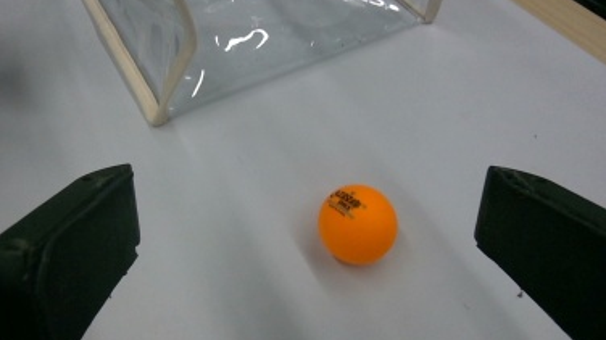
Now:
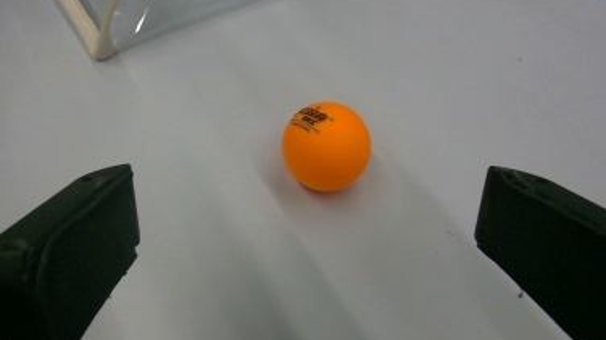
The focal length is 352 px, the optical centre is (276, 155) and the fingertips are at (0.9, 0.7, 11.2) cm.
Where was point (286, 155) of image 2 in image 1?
[321, 231]
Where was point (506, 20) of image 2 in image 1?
[523, 96]
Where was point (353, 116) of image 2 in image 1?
[383, 203]
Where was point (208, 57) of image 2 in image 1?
[251, 126]
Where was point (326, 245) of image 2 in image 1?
[355, 315]
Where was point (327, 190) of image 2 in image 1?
[358, 264]
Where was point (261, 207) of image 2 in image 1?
[298, 275]
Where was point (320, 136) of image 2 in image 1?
[354, 220]
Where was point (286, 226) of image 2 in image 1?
[318, 291]
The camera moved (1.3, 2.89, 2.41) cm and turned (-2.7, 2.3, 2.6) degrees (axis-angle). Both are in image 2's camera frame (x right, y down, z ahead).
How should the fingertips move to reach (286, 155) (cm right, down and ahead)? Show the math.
Match in image 1: (321, 231)
Lens distortion: small
With the camera's turn undone = (321, 231) rotated by (2.7, -2.3, -2.6) degrees = (309, 212)
Shift in y = 212 − 155 = 57 px
Pixels from centre = 212 − 155 = 57 px
Depth = (focal length × move down − pixels from centre × move ahead) ÷ shift = (352 × 2.89 − 57 × 2.41) ÷ 57 = (1017.28 − 137.37) ÷ 57 = 879.91 ÷ 57 = 15.4 cm
Right of the camera = (x − centre x) × depth ÷ focal length = (286 − 276) × 15.4 ÷ 352 = 0.4 cm
Down from the camera = (y − centre y) × depth ÷ focal length = (155 − 155) × 15.4 ÷ 352 = 0.0 cm
From the fingertips = (right, down, depth) − fingertips = (0.4, 0.0, 15.4) − (0.9, 0.7, 11.2) = (-0.5, -0.7, 4.2) cm
Is that point where the fingertips would close? no
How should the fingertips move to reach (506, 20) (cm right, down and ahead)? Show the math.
Match in image 1: (523, 96)
Lens distortion: small
With the camera's turn undone = (523, 96) rotated by (2.7, -2.3, -2.6) degrees = (502, 70)
Shift in y = 70 − 20 = 50 px
Pixels from centre = 70 − 155 = -85 px
Depth = (focal length × move down − pixels from centre × move ahead) ÷ shift = (352 × 2.89 − (-85) × 2.41) ÷ 50 = (1017.28 − (-204.85)) ÷ 50 = 1222.13 ÷ 50 = 24.4 cm
Right of the camera ≈ 16.2 cm
Down from the camera ≈ -9.5 cm
From the fingertips = (right, down, depth) − fingertips = (16.2, -9.5, 24.4) − (0.9, 0.7, 11.2) = (15.3, -10.2, 13.2) cm
Is that point where the fingertips would close? no
